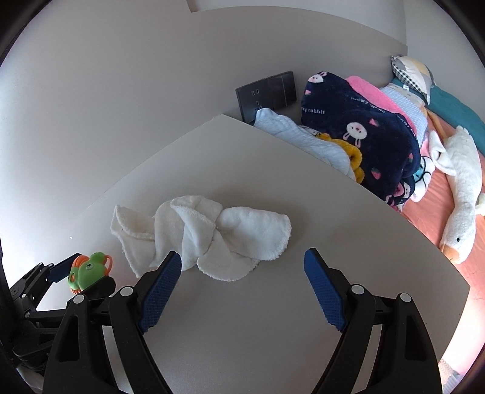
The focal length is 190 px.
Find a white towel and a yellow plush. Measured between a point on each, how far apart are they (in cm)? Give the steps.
White towel: at (226, 242), depth ≈ 14.3 cm
Yellow plush: at (351, 149), depth ≈ 27.3 cm
Gap in the image plane ≈ 23.6 cm
Depth gap = 27.3 - 14.3 = 13.0 cm
Total distance = sqrt(gap in the image plane^2 + depth gap^2) = sqrt(23.6^2 + 13.0^2) = 26.9 cm
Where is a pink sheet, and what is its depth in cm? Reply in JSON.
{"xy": [366, 89], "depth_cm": 29.8}
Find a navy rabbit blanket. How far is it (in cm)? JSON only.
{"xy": [334, 110], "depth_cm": 31.3}
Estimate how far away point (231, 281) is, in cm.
14.6
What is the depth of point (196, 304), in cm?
13.8
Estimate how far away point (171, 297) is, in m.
0.144
